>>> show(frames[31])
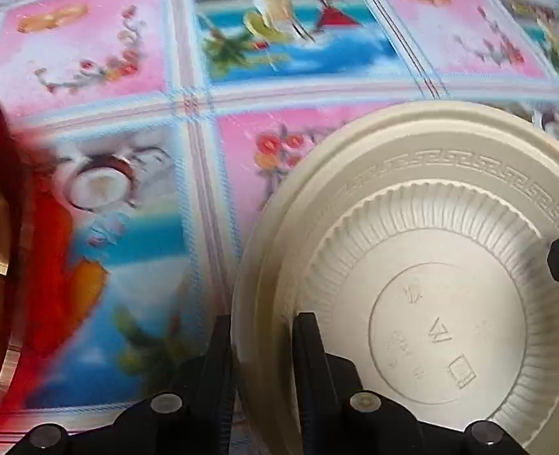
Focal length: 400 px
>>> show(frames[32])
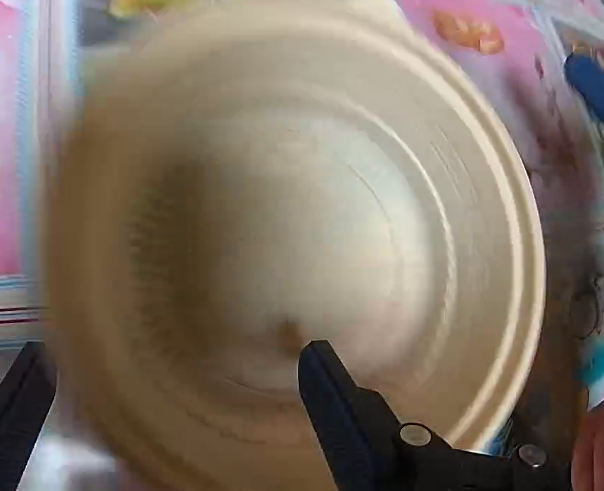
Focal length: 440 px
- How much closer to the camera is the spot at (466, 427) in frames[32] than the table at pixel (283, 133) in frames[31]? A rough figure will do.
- 3 inches
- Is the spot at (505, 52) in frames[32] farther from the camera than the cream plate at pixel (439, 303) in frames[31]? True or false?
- True
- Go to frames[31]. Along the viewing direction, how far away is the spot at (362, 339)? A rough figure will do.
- About 5 inches
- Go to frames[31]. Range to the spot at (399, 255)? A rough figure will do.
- About 6 inches
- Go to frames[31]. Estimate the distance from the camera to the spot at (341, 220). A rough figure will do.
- About 5 inches
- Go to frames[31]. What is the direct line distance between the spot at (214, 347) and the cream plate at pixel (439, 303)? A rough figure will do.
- About 4 inches
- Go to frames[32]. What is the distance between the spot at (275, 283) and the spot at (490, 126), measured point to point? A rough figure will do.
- About 3 inches
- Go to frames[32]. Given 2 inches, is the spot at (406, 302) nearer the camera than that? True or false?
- False
